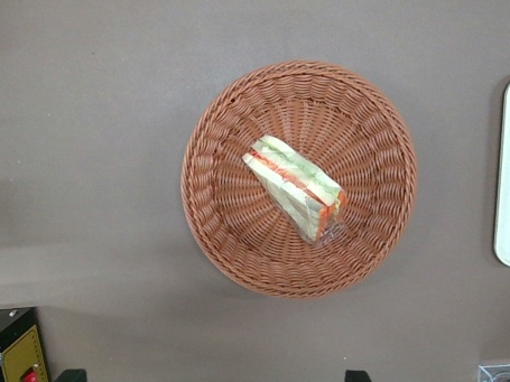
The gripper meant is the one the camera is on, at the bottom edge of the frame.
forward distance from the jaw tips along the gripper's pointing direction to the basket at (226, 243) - 0.42 meters.
